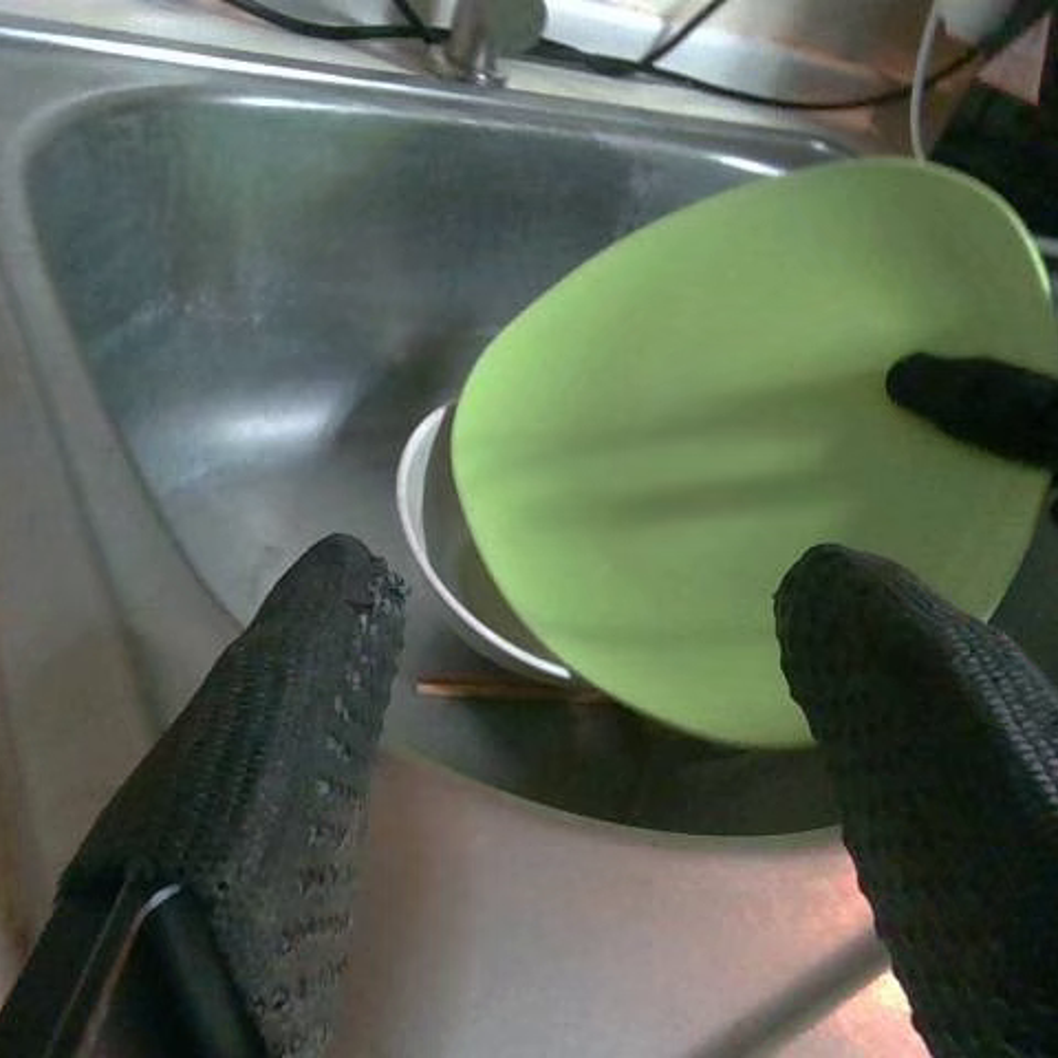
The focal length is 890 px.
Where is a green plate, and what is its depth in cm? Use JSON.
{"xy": [679, 424], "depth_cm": 36.0}
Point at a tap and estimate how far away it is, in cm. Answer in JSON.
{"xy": [490, 31], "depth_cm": 41.5}
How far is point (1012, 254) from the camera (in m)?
0.299
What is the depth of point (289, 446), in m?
0.437
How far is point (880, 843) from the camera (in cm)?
7.8
